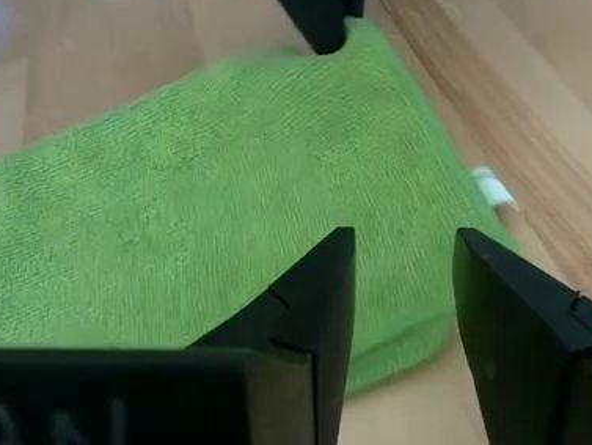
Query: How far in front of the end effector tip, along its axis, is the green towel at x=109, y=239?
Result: 0.090 metres
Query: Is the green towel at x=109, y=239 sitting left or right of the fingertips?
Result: left
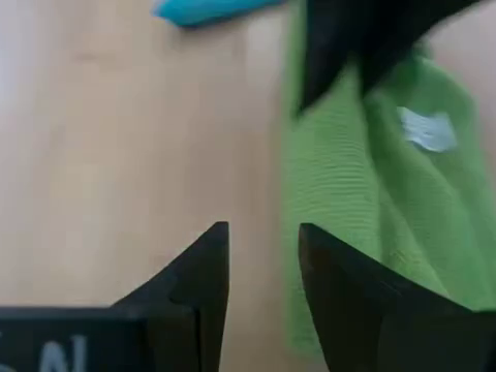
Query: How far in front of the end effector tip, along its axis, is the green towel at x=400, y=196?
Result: 0.042 metres
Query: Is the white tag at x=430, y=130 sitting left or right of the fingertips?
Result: right
